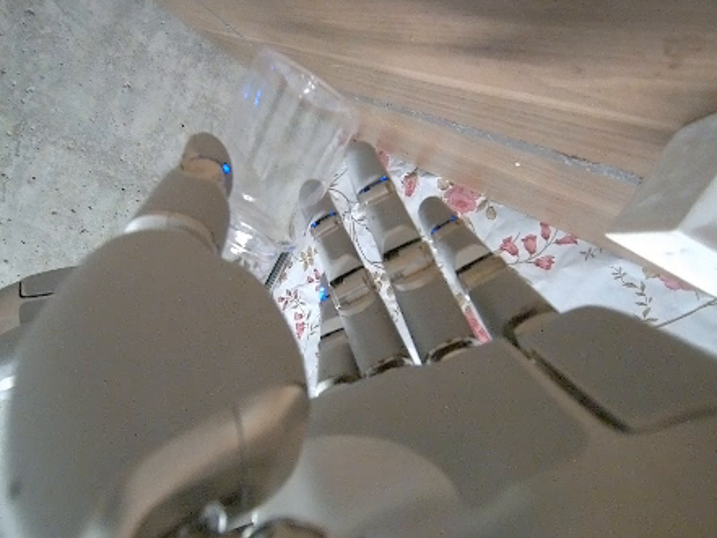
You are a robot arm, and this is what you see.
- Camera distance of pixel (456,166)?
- The depth is 50.6 cm.
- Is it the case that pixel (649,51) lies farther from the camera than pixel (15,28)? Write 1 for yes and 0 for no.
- 0
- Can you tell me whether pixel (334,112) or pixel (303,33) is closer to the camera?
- Going with pixel (334,112).
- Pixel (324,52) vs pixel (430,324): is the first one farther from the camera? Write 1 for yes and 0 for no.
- 1
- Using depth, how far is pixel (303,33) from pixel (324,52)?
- It comes to 2.6 cm.
